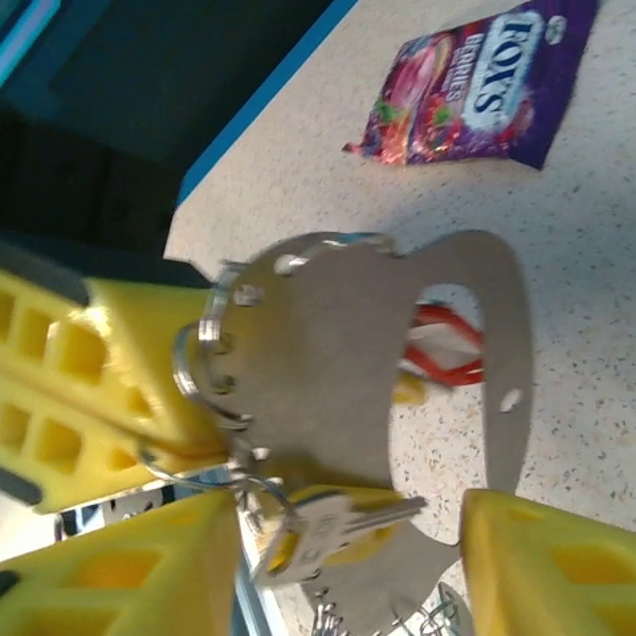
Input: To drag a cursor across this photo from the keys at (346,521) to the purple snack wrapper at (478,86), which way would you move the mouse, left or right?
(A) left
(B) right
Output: (B) right
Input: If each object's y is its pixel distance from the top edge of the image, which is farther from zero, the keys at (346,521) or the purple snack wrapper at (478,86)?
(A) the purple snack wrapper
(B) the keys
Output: (B) the keys
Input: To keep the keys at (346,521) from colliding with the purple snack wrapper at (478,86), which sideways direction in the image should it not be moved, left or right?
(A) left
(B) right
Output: (B) right
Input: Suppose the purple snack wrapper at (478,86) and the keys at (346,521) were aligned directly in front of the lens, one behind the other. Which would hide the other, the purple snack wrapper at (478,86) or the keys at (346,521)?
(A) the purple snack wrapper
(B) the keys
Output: (B) the keys
